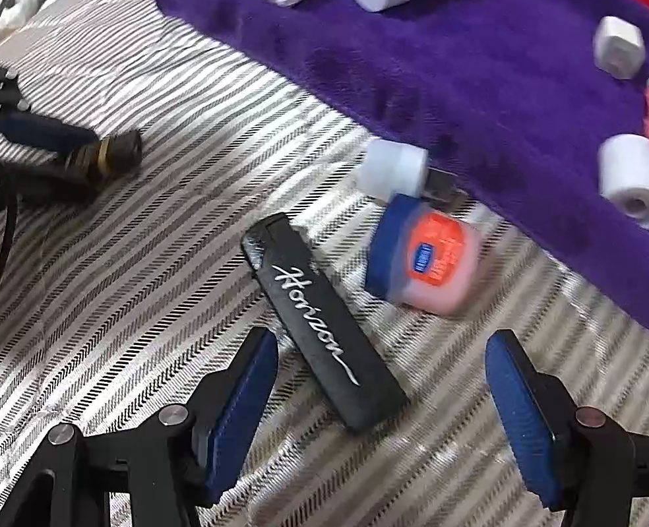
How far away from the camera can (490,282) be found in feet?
0.448

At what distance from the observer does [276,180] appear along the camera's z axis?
0.163 meters

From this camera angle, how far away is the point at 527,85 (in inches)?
6.82

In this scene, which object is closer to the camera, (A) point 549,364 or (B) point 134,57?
(A) point 549,364

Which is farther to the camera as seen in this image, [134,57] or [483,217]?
[134,57]

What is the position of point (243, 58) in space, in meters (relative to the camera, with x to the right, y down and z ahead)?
(-0.048, -0.112, 0.202)

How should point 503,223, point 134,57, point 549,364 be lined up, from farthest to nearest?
point 134,57 > point 503,223 > point 549,364

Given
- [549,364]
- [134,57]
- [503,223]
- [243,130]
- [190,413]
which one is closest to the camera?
[190,413]

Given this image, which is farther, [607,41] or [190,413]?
[607,41]

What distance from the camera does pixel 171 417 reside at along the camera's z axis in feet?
0.261

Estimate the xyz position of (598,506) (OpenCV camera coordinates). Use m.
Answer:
(0.042, 0.042, 0.046)

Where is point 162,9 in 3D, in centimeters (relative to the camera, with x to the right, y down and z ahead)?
(-12.4, -17.6, 23.3)

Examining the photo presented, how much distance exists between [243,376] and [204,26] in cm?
20.8

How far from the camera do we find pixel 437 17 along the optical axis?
0.663 feet

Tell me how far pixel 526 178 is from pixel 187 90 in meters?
0.174

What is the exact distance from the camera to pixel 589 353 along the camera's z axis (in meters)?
0.121

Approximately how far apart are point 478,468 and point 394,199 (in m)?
0.093

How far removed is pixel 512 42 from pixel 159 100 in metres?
0.202

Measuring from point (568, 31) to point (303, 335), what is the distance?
24.5 cm

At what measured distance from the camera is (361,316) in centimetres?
13.5

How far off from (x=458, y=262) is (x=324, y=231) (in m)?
0.052

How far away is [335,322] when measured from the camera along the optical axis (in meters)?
0.125

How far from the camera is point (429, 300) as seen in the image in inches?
4.89
